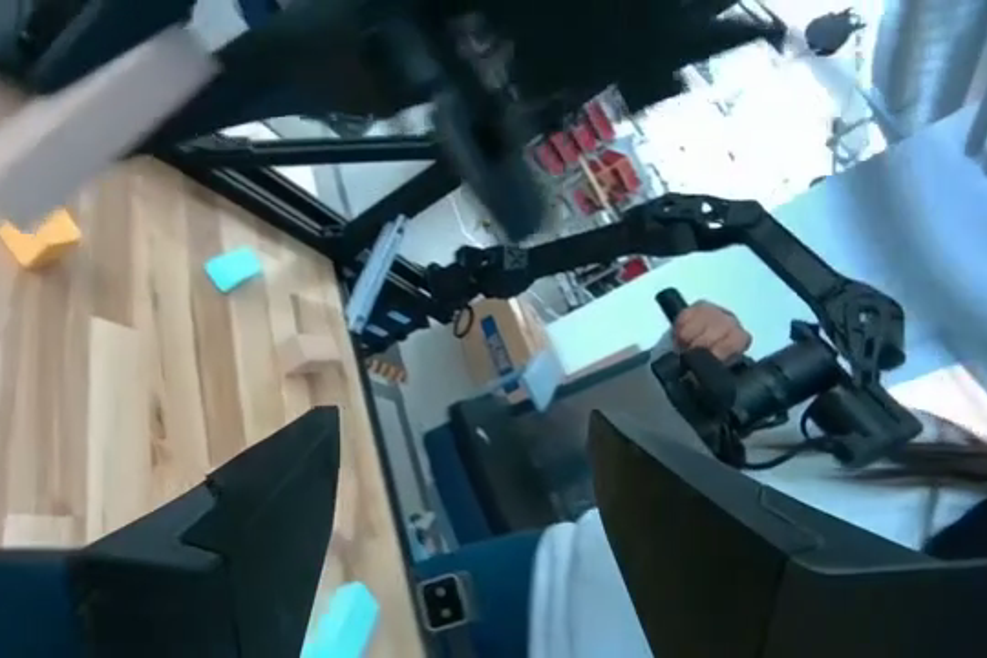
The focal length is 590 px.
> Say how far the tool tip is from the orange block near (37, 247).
0.375 m away.
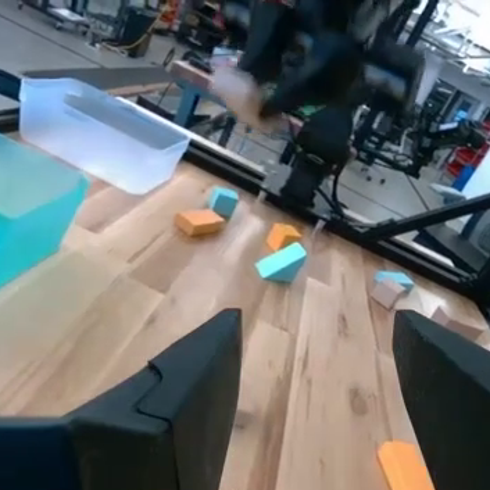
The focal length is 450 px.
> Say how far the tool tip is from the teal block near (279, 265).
0.408 m away.
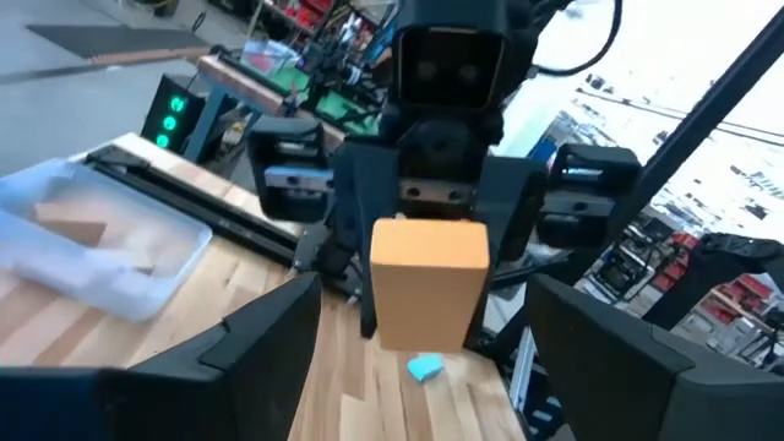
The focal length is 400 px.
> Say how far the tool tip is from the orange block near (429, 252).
0.011 m away.
